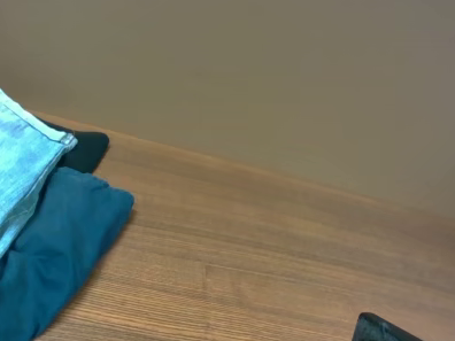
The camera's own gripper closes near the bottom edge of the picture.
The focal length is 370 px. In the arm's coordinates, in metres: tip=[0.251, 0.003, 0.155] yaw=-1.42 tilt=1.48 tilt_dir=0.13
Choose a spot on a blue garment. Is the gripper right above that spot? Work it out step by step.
Blue garment: at (66, 250)
Going straight down, the gripper lands: below the picture
Error right in the picture: about -0.056 m
Error up in the picture: about 0.189 m
Picture right, in the arm's axes = (cos(yaw), sin(yaw)) = (cos(-1.42), sin(-1.42)) = (0.150, -0.989)
Picture up, in the arm's axes = (-sin(yaw), cos(yaw)) = (0.989, 0.150)
Move = error right * picture right + error up * picture up = -0.056 * (0.150, -0.989) + 0.189 * (0.989, 0.150) = (0.179, 0.084) m
New position = tip + move = (0.251, 0.003) + (0.179, 0.084) = (0.430, 0.087) m
Length of the move = sqrt(0.179^2 + 0.084^2) = 0.198 m
Lined up (within 0.02 m)? 0.198 >= 0.02, so no
